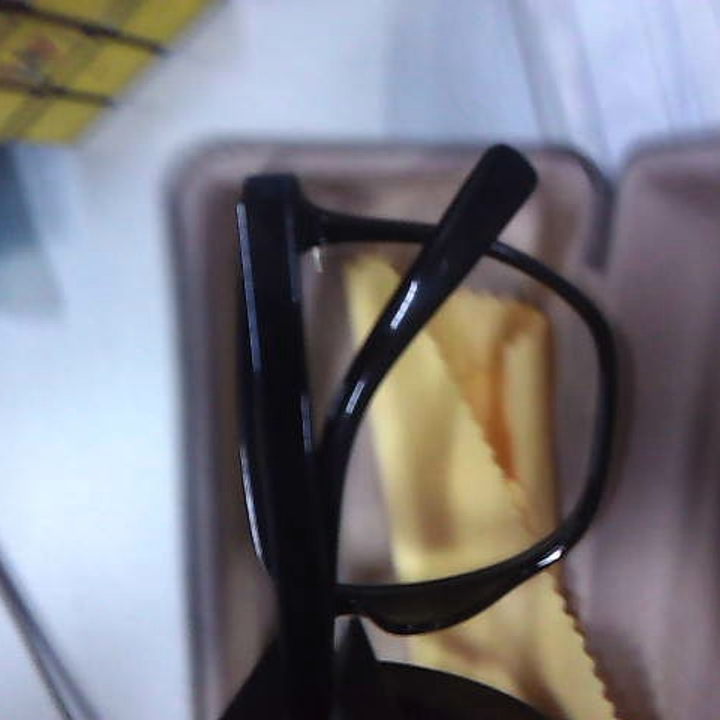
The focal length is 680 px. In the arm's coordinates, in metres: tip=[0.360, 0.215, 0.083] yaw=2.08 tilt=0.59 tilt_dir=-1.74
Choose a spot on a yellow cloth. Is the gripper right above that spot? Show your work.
Yellow cloth: at (459, 450)
Spot straight below the gripper: (373, 577)
Offset right in the image: about 0.010 m
Offset up in the image: about 0.021 m
Image right, in the arm's axes = (cos(yaw), sin(yaw)) = (cos(2.08), sin(2.08)) = (-0.487, 0.873)
Image up, in the arm's axes = (-sin(yaw), cos(yaw)) = (-0.873, -0.487)
Move = offset right * image right + offset up * image up = 0.010 * (-0.487, 0.873) + 0.021 * (-0.873, -0.487) = (-0.023, -0.001) m
Target = tip + move = (0.360, 0.215) + (-0.023, -0.001) = (0.337, 0.214) m
Length of the move = sqrt((-0.023)^2 + (-0.001)^2) = 0.023 m
Lined up (within 0.02 m)? 0.023 >= 0.02, so no
